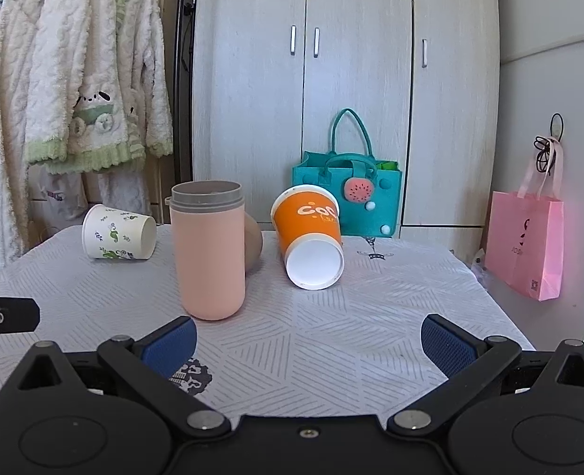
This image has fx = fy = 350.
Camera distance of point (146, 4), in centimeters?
81.3
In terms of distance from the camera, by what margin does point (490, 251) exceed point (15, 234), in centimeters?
22.2
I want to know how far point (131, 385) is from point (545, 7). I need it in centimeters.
123.4
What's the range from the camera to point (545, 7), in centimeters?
67.2
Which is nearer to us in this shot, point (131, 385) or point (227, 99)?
point (131, 385)
